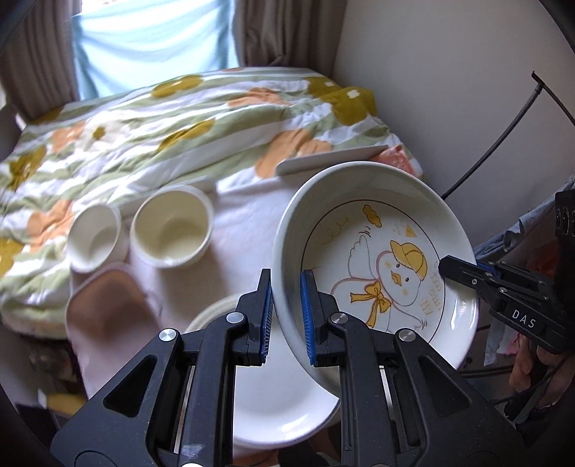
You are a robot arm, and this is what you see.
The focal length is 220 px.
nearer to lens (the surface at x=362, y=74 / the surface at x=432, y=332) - the surface at x=432, y=332
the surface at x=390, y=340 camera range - 6.7 cm
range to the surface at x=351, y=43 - 98.0 cm
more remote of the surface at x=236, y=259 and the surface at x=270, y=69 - the surface at x=270, y=69
